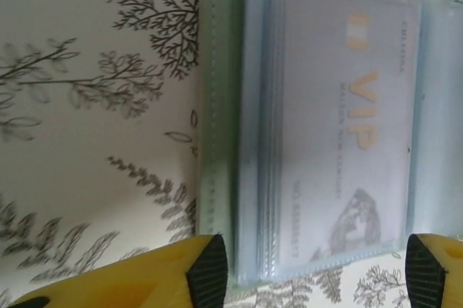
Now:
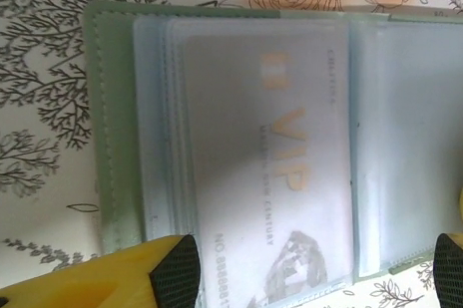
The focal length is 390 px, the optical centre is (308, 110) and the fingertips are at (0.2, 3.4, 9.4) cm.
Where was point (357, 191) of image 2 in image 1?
[416, 159]
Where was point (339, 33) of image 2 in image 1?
[413, 7]
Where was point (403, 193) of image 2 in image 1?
[454, 169]
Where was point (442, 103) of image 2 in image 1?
out of view
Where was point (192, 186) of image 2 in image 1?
[280, 133]
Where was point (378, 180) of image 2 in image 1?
[435, 153]
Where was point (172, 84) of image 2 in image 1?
[273, 33]
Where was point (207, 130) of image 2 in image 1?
[297, 79]
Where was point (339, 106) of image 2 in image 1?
[407, 75]
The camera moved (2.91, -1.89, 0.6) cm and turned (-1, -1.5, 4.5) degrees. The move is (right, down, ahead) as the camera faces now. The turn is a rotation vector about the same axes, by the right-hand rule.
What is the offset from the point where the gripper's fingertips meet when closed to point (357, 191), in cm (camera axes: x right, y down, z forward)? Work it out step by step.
In image 1: (416, 159)
Lens distortion: small
Corrected for the turn = (416, 159) rotated by (1, 1.5, -4.5) degrees = (430, 143)
Shift in x = 430 - 357 = 73 px
Pixels from centre = 430 - 308 = 122 px
Depth = (focal length × move right - pixels from centre × move ahead) / shift = (390 × 2.91 - 122 × 0.6) / 73 = (1134.9 - 73.2) / 73 = 1061.7 / 73 = 14.5 cm
Right of the camera = (x - centre x) × depth / focal length = (357 - 308) × 14.5 / 390 = 1.8 cm
Down from the camera = (y - centre y) × depth / focal length = (191 - 110) × 14.5 / 390 = 3.0 cm
Offset = (right, down, depth) - fingertips = (1.8, 3.0, 14.5) - (0.2, 3.4, 9.4) = (1.6, -0.4, 5.1) cm
If I closed now, would that point be between the fingertips? no
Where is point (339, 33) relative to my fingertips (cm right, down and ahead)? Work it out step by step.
In image 1: (413, 7)
Lens distortion: small
Corrected for the turn = (413, 7) rotated by (1, 1.5, -4.5) degrees = (416, -10)
Shift in x = 416 - 339 = 77 px
Pixels from centre = 416 - 308 = 108 px
Depth = (focal length × move right - pixels from centre × move ahead) / shift = (390 × 2.91 - 108 × 0.6) / 77 = (1134.9 - 64.8) / 77 = 1070.1 / 77 = 13.9 cm
Right of the camera = (x - centre x) × depth / focal length = (339 - 308) × 13.9 / 390 = 1.1 cm
Down from the camera = (y - centre y) × depth / focal length = (33 - 110) × 13.9 / 390 = -2.7 cm
Offset = (right, down, depth) - fingertips = (1.1, -2.7, 13.9) - (0.2, 3.4, 9.4) = (0.9, -6.1, 4.5) cm
If I closed now, would that point be between the fingertips? no
